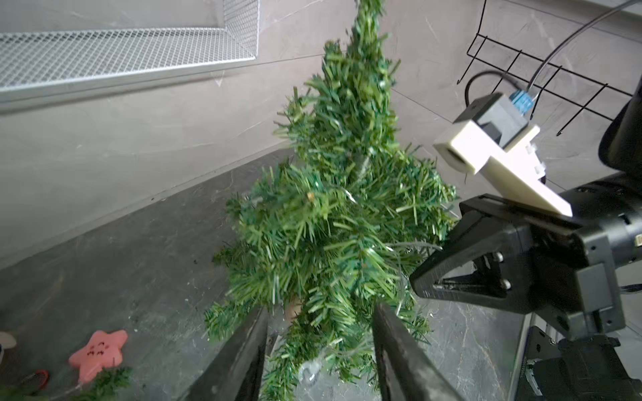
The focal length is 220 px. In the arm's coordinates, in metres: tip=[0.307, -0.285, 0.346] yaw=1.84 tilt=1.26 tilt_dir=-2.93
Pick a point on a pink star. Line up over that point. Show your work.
Pink star: pixel (97, 351)
Where the gripper would land: (289, 384)
Offset right in the image ≈ -0.259 m
Offset up in the image ≈ 0.043 m
Image right, in the arm's axes = (cos(yaw), sin(yaw)) = (cos(1.84), sin(1.84)) = (-0.266, 0.964)
Image up, in the arm's axes = (-sin(yaw), cos(yaw)) = (-0.964, -0.266)
Move = offset right × image right + offset up × image up = -0.259 × (-0.266, 0.964) + 0.043 × (-0.964, -0.266) = (0.027, -0.261) m
Target = tip + move = (0.307, -0.285) + (0.027, -0.261) = (0.334, -0.546) m
Distance to move = √(0.027² + (-0.261)²) = 0.262 m
Already lined up (within 0.02 m)? 0.262 ≥ 0.02, so no
